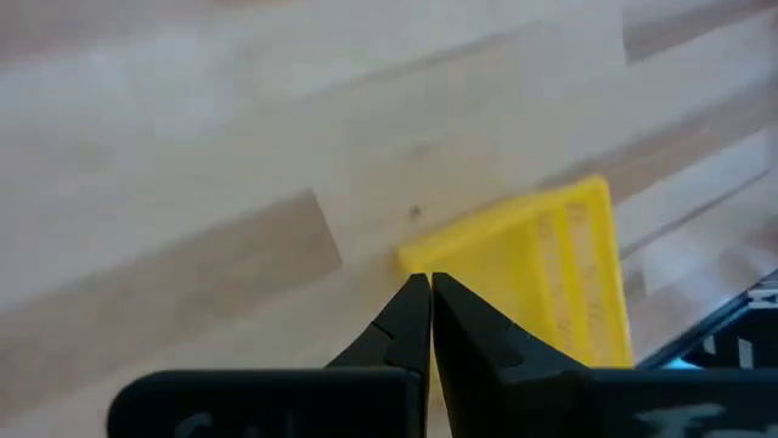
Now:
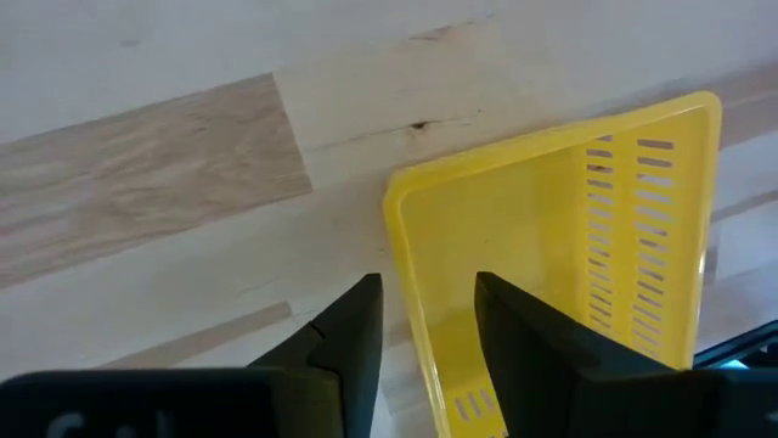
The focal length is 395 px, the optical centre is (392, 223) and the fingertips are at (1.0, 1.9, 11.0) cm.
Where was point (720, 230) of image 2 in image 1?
[640, 258]
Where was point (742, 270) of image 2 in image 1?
[663, 286]
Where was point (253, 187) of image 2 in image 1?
[304, 268]
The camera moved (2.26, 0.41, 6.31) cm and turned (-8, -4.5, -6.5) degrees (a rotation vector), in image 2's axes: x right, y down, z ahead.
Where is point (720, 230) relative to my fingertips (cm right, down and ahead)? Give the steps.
In image 1: (640, 258)
Lens distortion: small
Corrected for the turn = (640, 258) rotated by (8, 4.5, 6.5) degrees = (681, 234)
Shift in x = 681 - 720 = -39 px
Pixels from centre = 681 - 392 = 289 px
Depth = (focal length · move right - pixels from centre · move ahead) / shift = (395 · 2.26 - 289 · 6.31) / (-39) = (892.7 - 1823.59) / (-39) = -930.89 / (-39) = 23.9 cm
Right of the camera ≈ 20.1 cm
Down from the camera ≈ 0.5 cm
From the fingertips = (right, down, depth) - fingertips = (20.1, 0.5, 23.9) - (1.0, 1.9, 11.0) = (19.1, -1.4, 12.9) cm
Between the fingers? no
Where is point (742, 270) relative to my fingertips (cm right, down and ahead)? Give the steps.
In image 1: (663, 286)
Lens distortion: small
Corrected for the turn = (663, 286) rotated by (8, 4.5, 6.5) degrees = (699, 266)
Shift in x = 699 - 742 = -43 px
Pixels from centre = 699 - 392 = 307 px
Depth = (focal length · move right - pixels from centre · move ahead) / shift = (395 · 2.26 - 307 · 6.31) / (-43) = (892.7 - 1937.17) / (-43) = -1044.47 / (-43) = 24.3 cm
Right of the camera ≈ 21.8 cm
Down from the camera ≈ 3.0 cm
From the fingertips = (right, down, depth) - fingertips = (21.8, 3.0, 24.3) - (1.0, 1.9, 11.0) = (20.8, 1.1, 13.3) cm
Between the fingers? no
